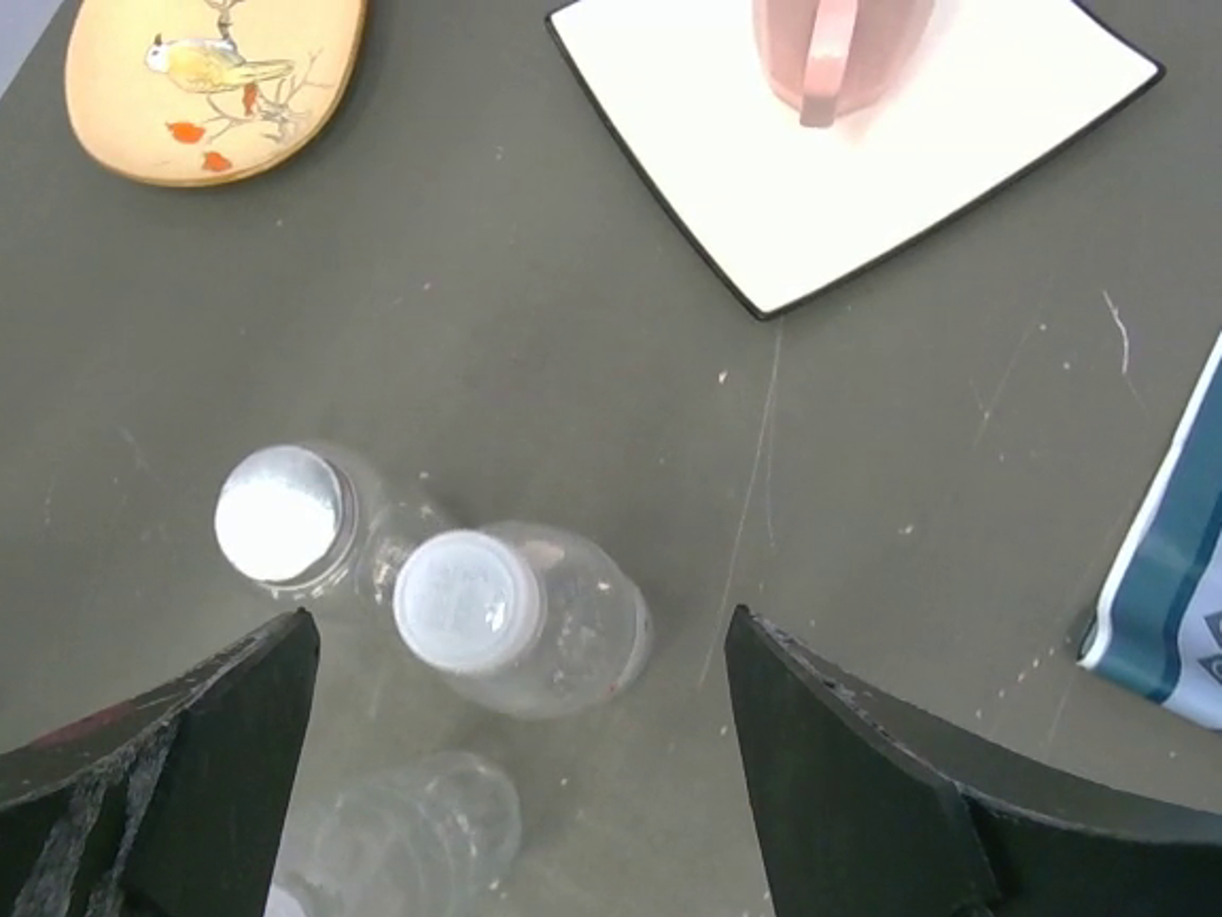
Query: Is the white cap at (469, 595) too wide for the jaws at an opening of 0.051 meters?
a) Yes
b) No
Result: b)
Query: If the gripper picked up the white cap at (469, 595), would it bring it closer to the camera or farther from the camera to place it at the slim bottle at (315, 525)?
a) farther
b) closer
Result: a)
